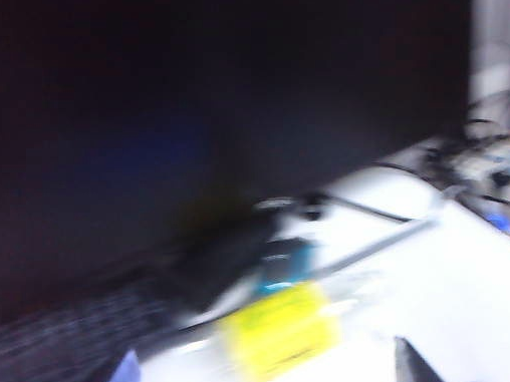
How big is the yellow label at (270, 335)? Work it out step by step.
Real size ~ 8.3 cm
Endpoints: (232, 355), (323, 310)
Apparent size = sqrt((323 - 232)**2 + (355 - 310)**2) = 102 px
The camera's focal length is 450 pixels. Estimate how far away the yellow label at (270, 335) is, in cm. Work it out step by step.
Depth = focal length * real size / apparent size = 450 * 8.3 / 102 = 36.6 cm
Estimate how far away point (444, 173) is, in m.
0.63
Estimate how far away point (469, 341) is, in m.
0.41
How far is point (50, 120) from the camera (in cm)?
32.8
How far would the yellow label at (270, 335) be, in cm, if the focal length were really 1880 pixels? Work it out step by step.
Depth = focal length * real size / apparent size = 1880 * 8.3 / 102 = 153.0 cm
